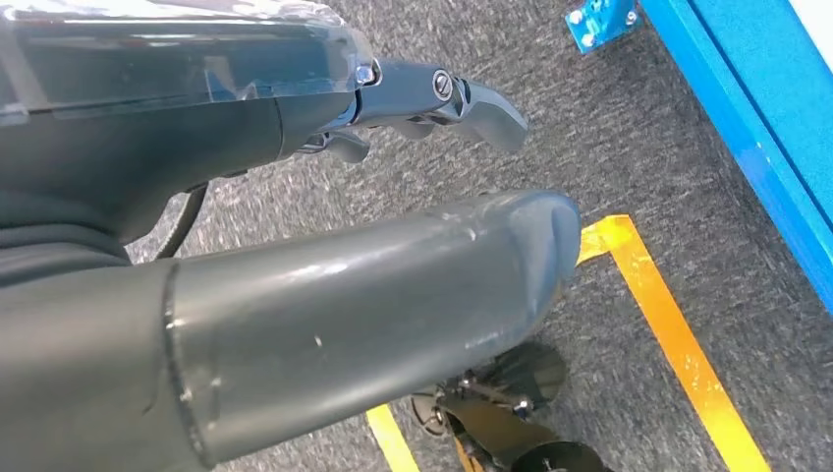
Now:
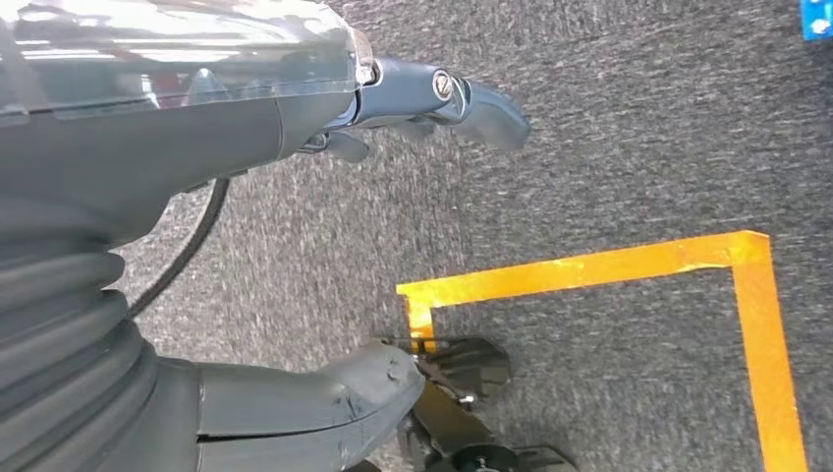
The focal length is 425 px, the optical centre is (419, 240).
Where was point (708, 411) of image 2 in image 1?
[638, 387]
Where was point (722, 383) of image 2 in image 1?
[640, 357]
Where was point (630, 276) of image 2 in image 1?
hidden
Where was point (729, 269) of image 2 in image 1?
[608, 254]
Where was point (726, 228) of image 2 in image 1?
[593, 219]
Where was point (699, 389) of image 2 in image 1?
[624, 370]
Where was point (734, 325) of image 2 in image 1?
[631, 302]
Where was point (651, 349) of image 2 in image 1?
[571, 346]
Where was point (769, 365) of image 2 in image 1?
[673, 328]
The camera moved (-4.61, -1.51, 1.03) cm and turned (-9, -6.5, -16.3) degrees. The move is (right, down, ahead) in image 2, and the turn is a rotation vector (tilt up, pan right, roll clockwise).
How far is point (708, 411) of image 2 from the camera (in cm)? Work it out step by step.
Match in image 1: (638, 387)
Lens distortion: small
Corrected for the turn = (638, 387) rotated by (9, 6.5, 16.3) degrees = (646, 384)
Parallax in x = 646 − 708 = -62 px
Pixels from centre = 646 − 419 = 227 px
Depth = (focal length × move right − pixels from centre × move ahead) / parallax = (425 × (-4.61) − 227 × 1.03) / (-62) = (-1959.25 − 233.81) / (-62) = -2193.06 / (-62) = 35.4 cm
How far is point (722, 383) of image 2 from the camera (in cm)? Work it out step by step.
Match in image 1: (640, 357)
Lens distortion: small
Corrected for the turn = (640, 357) rotated by (9, 6.5, 16.3) degrees = (659, 358)
Parallax in x = 659 − 722 = -63 px
Pixels from centre = 659 − 419 = 240 px
Depth = (focal length × move right − pixels from centre × move ahead) / parallax = (425 × (-4.61) − 240 × 1.03) / (-63) = (-1959.25 − 247.2) / (-63) = -2206.45 / (-63) = 35.0 cm
